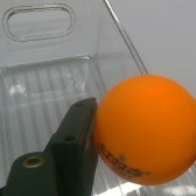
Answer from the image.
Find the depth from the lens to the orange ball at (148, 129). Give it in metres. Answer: 0.066 metres
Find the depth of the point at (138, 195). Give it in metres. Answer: 0.181 metres
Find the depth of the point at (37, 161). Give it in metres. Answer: 0.068 metres
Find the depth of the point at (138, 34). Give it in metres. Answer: 0.281 metres
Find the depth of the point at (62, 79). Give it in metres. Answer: 0.236 metres
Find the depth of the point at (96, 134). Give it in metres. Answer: 0.080 metres
